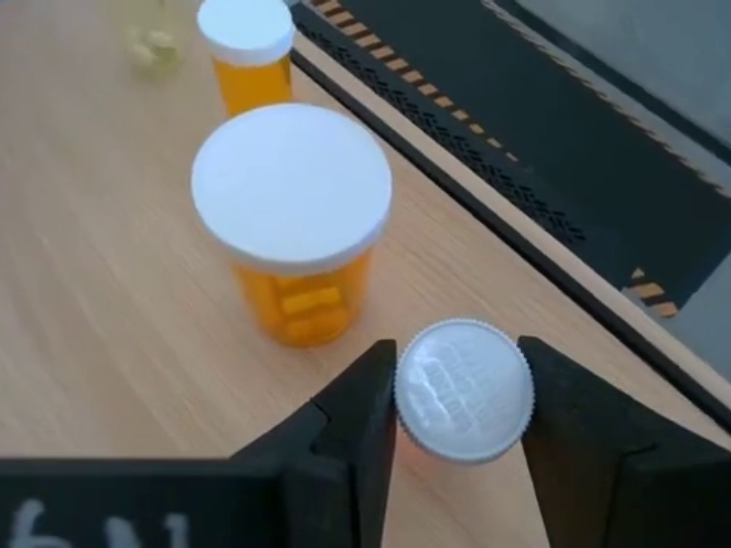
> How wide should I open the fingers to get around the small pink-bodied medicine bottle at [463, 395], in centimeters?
2.5 cm
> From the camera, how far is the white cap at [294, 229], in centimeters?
10.6 cm
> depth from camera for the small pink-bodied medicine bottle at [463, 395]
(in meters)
0.089 m
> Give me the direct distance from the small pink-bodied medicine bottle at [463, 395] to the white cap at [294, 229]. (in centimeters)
5.0 cm
